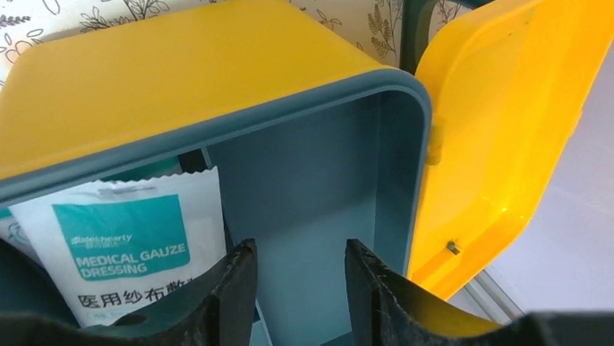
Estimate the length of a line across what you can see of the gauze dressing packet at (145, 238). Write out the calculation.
Physical size: about 6.0 cm
Opposite edges: (45, 269), (222, 215)
Apparent size = sqrt((222 - 45)^2 + (269 - 215)^2) = 185 px
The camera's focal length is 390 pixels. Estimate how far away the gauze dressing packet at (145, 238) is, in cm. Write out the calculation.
Distance from the camera = focal length * physical size / apparent size = 390 * 6.0 / 185 = 12.6 cm
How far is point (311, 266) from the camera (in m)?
0.208
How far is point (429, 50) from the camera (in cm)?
14.6
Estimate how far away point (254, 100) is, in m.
0.114
